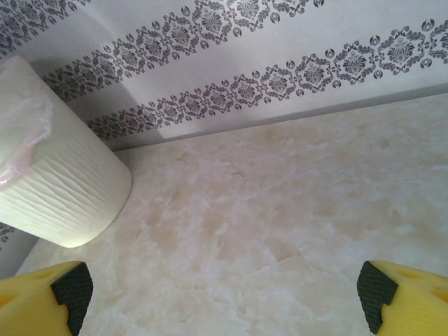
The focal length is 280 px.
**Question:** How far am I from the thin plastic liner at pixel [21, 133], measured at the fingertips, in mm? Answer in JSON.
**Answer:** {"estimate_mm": 429}

